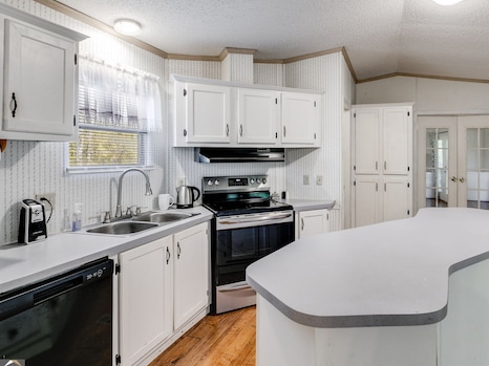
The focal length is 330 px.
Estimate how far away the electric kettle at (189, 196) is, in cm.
319.0
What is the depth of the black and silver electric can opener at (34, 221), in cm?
195.1
